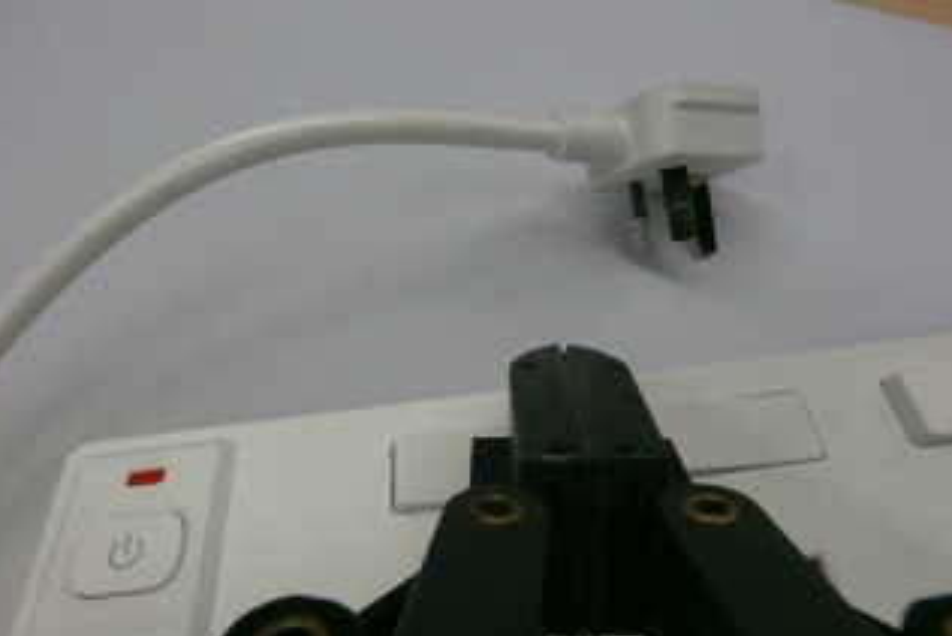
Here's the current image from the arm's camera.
Q: How far does the camera sit from the plug? [centimeters] No need to be exact.
A: 15
Q: Is the width of the power button above 3 cm? Answer yes or no.
A: No.
